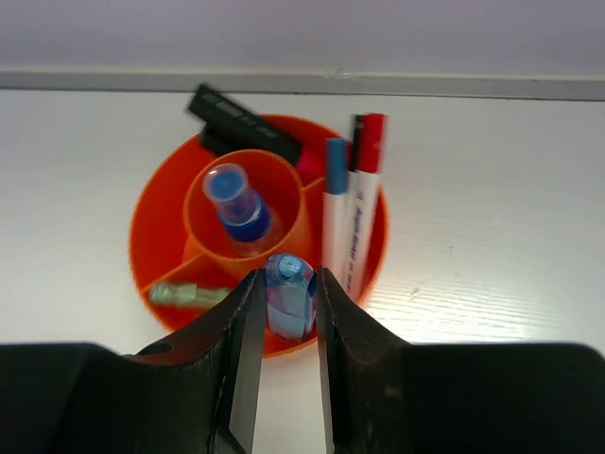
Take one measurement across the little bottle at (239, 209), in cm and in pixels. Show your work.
Physical size ≈ 2.4 cm
Endpoints: (220, 219), (262, 198)
Apparent size = √((262 - 220)² + (219 - 198)²) = 47 px
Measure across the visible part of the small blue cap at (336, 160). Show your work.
Physical size ≈ 2.8 cm
Endpoints: (335, 194), (337, 138)
Apparent size = √((337 - 335)² + (194 - 138)²) = 56 px
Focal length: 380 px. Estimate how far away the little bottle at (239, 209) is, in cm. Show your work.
Depth = focal length · physical size / apparent size = 380 · 2.4 / 47 = 19.4 cm
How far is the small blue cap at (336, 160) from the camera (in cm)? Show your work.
Depth = focal length · physical size / apparent size = 380 · 2.8 / 56 = 19.0 cm
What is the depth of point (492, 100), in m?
0.337
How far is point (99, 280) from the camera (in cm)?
30.8
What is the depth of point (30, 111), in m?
0.394
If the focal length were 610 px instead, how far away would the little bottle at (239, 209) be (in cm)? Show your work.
Depth = focal length · physical size / apparent size = 610 · 2.4 / 47 = 31.1 cm
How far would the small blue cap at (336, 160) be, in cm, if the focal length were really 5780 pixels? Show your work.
Depth = focal length · physical size / apparent size = 5780 · 2.8 / 56 = 289.0 cm
